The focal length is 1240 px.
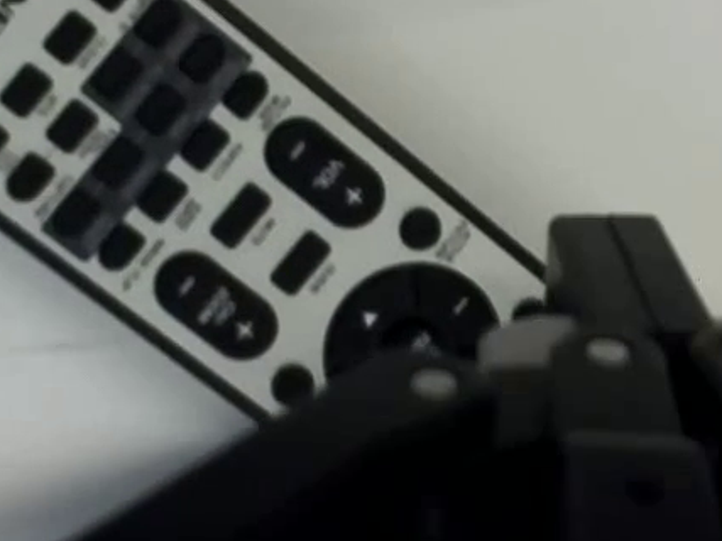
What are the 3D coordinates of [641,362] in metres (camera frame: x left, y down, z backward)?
(-0.029, 0.009, -0.128)

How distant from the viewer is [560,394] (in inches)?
4.82

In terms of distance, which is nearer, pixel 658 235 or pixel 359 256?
pixel 658 235

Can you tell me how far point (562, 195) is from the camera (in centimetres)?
22.8

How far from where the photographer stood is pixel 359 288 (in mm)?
201

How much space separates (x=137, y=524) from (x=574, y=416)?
1.62 inches

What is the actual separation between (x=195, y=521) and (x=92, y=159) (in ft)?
0.330

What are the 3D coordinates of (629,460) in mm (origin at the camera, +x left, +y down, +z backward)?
(-22, 15, -103)

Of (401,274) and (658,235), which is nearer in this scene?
(658,235)

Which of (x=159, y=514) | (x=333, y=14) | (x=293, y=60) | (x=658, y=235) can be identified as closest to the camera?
(x=159, y=514)

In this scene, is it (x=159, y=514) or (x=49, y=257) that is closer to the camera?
(x=159, y=514)

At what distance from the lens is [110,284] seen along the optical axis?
19.6 cm

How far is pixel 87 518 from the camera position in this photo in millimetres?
225

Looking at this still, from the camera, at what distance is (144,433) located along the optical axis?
22.4 cm

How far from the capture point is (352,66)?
217mm

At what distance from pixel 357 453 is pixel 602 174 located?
0.131 meters

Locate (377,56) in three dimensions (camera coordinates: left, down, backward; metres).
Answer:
(-0.003, -0.038, -0.218)

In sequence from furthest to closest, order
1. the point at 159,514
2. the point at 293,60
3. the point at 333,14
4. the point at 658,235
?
the point at 333,14, the point at 293,60, the point at 658,235, the point at 159,514

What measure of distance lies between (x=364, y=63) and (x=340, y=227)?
0.035 metres

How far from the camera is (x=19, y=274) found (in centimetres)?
21.5

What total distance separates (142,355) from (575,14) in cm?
9.9

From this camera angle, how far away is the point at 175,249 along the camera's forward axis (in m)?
0.196

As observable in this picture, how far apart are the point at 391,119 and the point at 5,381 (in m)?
0.081
